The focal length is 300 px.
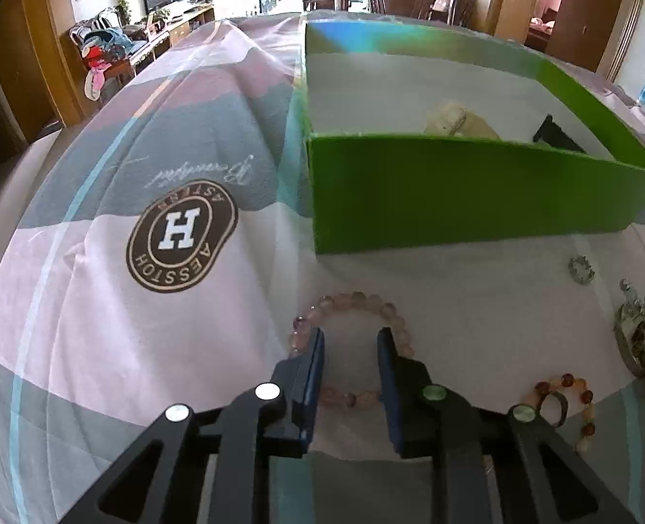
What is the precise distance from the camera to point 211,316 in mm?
141

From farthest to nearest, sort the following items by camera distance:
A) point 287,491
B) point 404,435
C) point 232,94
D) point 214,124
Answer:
point 232,94, point 214,124, point 287,491, point 404,435

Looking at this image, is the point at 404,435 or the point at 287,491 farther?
the point at 287,491

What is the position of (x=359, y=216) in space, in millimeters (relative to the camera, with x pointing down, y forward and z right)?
(-20, 133, 17)

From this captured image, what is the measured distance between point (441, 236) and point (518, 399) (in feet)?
0.316

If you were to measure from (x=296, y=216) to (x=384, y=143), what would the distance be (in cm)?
8.3

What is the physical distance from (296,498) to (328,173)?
133mm

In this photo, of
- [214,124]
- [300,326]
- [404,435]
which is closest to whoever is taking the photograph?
[404,435]

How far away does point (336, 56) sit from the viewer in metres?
0.232

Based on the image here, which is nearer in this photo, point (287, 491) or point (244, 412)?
point (244, 412)

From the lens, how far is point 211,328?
13.7 centimetres

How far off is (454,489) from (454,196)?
0.381ft

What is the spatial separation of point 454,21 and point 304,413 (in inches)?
43.16

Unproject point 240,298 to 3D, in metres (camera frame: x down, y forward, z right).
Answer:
(0.018, 0.145, -0.041)

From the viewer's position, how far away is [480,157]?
0.103 metres

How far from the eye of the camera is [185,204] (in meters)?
0.182

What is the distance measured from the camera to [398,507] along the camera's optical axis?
91mm

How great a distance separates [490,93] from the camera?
0.255 meters

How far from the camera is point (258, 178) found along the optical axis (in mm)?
191

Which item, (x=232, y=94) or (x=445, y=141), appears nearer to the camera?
(x=445, y=141)

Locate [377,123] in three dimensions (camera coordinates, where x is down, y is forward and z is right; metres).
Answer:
(-0.112, 0.220, 0.043)

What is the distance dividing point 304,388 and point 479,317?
0.329ft

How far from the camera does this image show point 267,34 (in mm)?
402
